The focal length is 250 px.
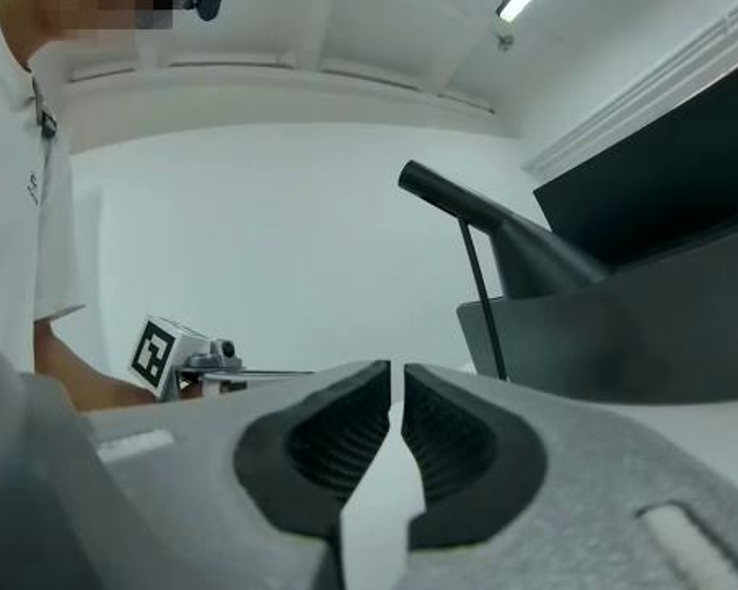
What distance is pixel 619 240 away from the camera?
1.181 ft

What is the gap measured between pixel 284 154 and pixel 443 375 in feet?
5.951

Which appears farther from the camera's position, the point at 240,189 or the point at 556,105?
the point at 556,105

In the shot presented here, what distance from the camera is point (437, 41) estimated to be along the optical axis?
5.679 ft

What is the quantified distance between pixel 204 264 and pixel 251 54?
2161 mm

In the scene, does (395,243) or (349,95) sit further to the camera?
(349,95)

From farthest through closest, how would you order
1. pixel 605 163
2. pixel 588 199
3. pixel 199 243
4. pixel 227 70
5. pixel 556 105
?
pixel 556 105
pixel 227 70
pixel 199 243
pixel 588 199
pixel 605 163

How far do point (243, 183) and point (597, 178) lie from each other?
1697mm

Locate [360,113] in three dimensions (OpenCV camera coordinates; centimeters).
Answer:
(-10.9, -172.4, 196.8)

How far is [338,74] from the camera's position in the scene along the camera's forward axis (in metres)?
1.932

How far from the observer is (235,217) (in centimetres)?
133.5

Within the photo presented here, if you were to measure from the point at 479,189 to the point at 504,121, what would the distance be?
175.1 centimetres

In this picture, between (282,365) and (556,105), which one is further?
(556,105)

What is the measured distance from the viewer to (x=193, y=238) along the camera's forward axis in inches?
48.91

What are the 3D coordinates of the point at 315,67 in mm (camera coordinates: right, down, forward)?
(-592, -2191, 1790)

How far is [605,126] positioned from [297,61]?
3.380 metres

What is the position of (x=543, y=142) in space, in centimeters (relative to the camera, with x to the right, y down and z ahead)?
(219.2, -183.9, 226.8)

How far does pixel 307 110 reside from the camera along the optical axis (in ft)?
5.895

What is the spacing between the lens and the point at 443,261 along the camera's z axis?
176.5cm

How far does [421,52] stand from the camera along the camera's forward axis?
1.880 m

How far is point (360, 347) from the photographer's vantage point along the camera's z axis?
4.871 ft

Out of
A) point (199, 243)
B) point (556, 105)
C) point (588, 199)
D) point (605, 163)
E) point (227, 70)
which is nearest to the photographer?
point (605, 163)

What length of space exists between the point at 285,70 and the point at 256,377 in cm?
273.1
